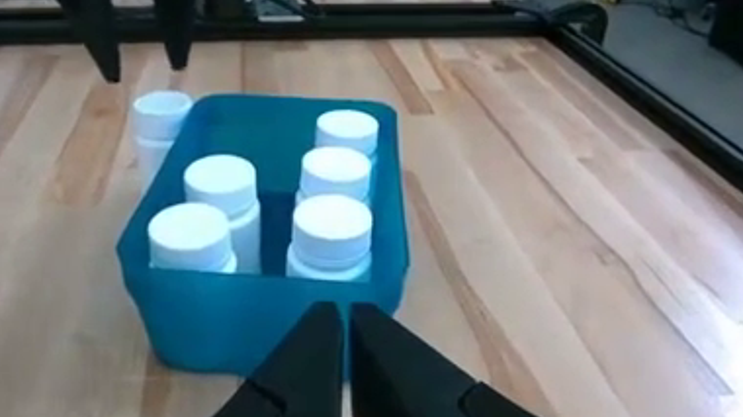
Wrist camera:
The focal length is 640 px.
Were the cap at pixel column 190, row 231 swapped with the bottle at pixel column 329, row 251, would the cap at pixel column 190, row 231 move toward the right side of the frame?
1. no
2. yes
2.
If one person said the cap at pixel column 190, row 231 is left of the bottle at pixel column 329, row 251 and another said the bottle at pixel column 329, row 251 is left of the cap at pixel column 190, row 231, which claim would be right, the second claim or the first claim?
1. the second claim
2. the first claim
2.
